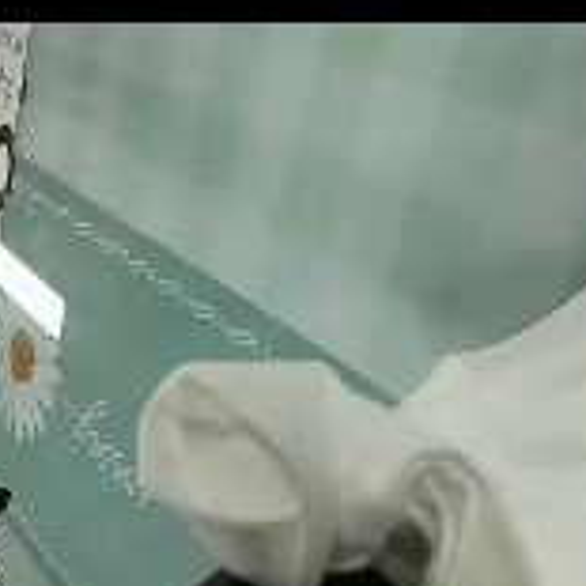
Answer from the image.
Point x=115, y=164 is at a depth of 57 cm.
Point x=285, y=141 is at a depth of 44 cm.
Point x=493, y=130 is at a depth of 34 cm.
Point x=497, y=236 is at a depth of 34 cm.
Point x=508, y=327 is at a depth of 34 cm.
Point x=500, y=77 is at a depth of 34 cm.
